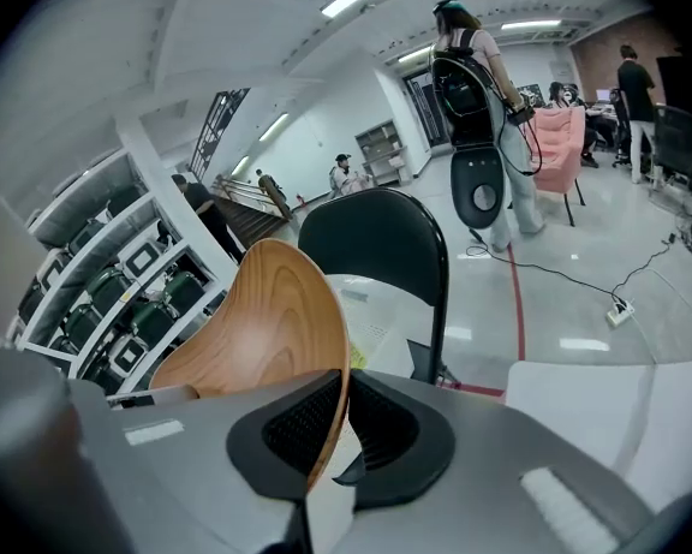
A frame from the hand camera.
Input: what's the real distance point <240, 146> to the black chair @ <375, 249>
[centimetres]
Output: My estimate is 594 centimetres.
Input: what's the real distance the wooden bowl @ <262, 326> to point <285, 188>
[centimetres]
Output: My estimate is 588 centimetres.
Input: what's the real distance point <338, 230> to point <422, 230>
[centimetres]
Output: My estimate is 21 centimetres.
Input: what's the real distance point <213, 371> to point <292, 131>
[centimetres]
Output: My estimate is 536 centimetres.
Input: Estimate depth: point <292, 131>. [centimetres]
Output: Roughly 379 centimetres from the viewpoint.
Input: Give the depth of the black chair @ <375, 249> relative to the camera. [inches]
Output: It's about 14 inches away.
